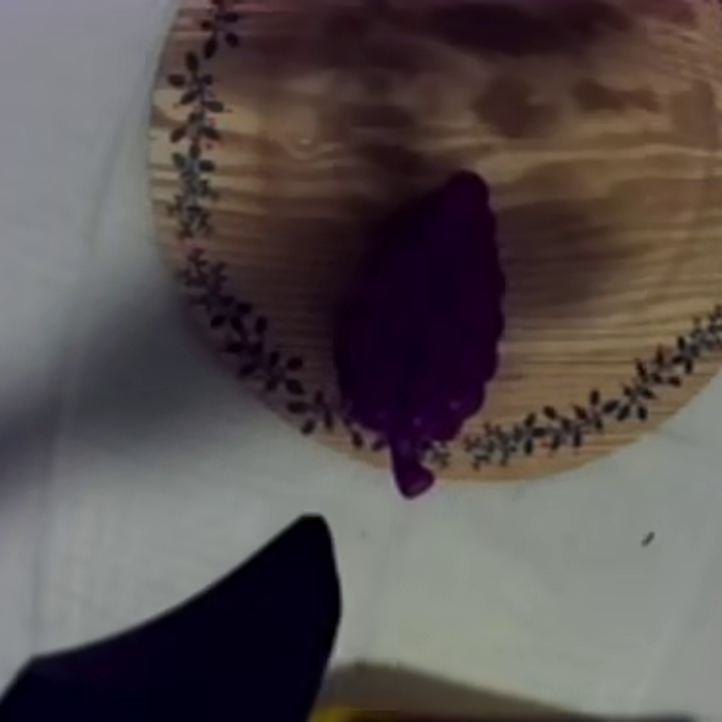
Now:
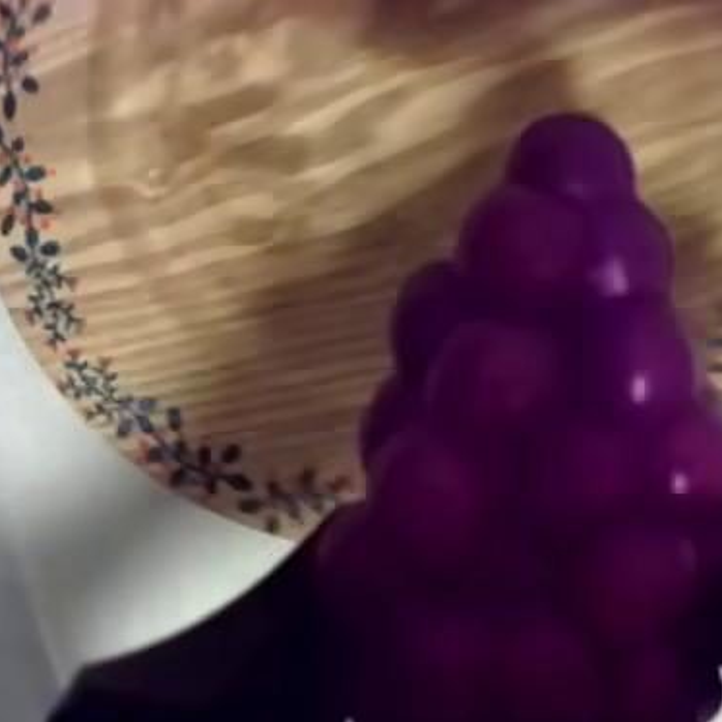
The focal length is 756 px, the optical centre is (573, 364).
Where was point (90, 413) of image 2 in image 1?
[192, 300]
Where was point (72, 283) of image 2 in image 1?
[215, 197]
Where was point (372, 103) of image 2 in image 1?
[470, 149]
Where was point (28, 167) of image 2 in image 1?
[210, 99]
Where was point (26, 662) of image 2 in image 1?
[23, 497]
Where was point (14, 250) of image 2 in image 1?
[176, 156]
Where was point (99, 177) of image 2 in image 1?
[262, 128]
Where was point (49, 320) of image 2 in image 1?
[185, 218]
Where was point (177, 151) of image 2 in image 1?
[325, 133]
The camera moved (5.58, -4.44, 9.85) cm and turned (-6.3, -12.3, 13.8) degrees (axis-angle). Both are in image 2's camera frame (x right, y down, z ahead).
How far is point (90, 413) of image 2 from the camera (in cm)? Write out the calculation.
Match in image 1: (192, 300)
Lens distortion: too large to triangulate
Estimated depth ≈ 20.7 cm
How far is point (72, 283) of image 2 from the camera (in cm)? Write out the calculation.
Match in image 1: (215, 197)
Lens distortion: too large to triangulate
Estimated depth ≈ 19.7 cm
